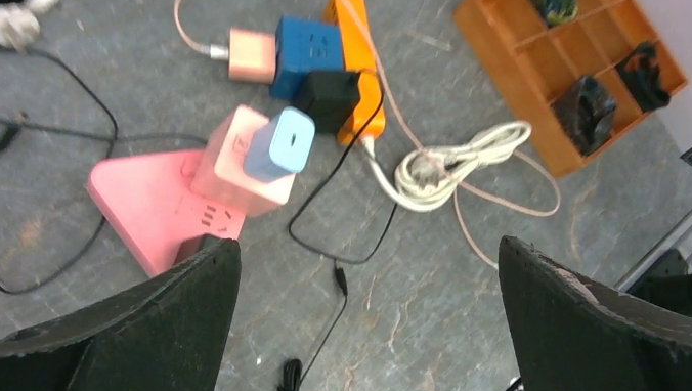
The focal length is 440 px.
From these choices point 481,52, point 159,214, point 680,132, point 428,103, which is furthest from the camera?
point 680,132

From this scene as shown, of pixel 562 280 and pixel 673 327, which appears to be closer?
pixel 673 327

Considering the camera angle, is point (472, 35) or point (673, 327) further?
point (472, 35)

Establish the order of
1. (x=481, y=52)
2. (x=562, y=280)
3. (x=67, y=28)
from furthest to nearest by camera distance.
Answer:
(x=481, y=52), (x=67, y=28), (x=562, y=280)

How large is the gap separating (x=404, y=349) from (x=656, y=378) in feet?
1.24

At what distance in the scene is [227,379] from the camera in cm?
36.3

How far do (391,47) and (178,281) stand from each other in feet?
1.57

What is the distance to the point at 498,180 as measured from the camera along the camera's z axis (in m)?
0.53

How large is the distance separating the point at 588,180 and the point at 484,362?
30.4cm

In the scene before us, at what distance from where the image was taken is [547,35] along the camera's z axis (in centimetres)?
57.3

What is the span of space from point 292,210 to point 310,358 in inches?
5.29

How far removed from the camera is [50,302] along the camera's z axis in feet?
1.11

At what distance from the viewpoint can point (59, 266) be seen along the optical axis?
0.35 m

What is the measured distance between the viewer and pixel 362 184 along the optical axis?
0.46m

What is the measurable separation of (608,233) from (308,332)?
42.7 cm

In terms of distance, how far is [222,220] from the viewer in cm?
36.6

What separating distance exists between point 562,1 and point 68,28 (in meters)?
0.59

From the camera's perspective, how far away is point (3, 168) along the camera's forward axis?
352 millimetres

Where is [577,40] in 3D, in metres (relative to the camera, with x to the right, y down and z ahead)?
(0.338, -0.226, 0.619)

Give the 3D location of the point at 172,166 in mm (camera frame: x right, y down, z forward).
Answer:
(-135, -23, 355)

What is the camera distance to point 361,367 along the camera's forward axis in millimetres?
403

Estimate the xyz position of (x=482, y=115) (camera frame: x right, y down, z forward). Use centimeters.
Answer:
(17.4, -10.2, 55.0)

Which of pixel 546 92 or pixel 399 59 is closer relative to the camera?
pixel 399 59
